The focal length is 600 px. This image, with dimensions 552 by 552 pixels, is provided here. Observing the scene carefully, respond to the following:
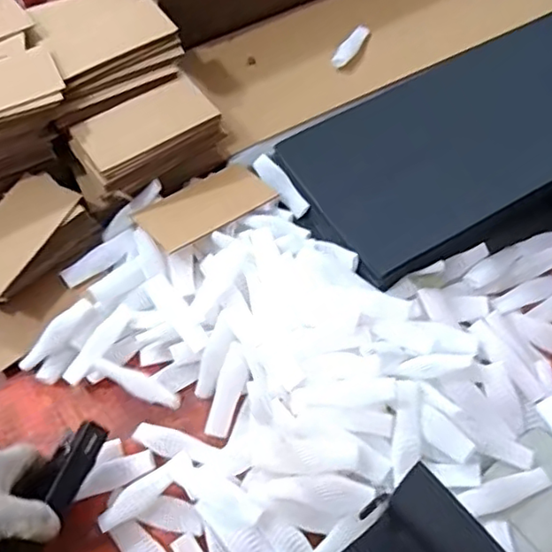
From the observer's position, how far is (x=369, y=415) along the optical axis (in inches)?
19.59

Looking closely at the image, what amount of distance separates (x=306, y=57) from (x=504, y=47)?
0.869 feet

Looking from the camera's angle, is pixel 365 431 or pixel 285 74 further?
pixel 285 74

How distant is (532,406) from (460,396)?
0.07 m

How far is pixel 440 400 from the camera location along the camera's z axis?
20.26 inches

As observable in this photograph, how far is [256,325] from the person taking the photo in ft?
1.88

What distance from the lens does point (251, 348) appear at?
0.57 metres

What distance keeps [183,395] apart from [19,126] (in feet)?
1.10

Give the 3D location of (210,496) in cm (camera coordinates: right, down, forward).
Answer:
(-5.4, 18.6, 50.5)

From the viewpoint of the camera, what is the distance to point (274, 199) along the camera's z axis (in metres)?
0.66

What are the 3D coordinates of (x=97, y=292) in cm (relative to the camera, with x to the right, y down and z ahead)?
(-18.2, 1.7, 63.1)

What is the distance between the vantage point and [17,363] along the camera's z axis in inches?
24.55

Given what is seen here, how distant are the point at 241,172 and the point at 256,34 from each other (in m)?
0.27

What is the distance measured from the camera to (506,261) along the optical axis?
61.3cm

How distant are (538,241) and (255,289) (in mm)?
316

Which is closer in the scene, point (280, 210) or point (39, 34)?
point (280, 210)

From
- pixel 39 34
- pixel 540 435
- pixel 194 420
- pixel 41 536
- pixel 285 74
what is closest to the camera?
pixel 41 536

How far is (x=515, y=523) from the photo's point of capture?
476mm

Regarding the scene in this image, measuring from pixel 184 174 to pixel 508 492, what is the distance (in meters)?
0.47

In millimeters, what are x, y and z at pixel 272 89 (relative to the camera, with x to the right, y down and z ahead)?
(-3, -241, 781)

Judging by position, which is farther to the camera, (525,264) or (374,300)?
(525,264)

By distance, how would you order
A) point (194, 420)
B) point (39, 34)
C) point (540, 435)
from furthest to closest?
point (39, 34), point (194, 420), point (540, 435)

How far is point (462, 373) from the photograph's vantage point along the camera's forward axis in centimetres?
54.1
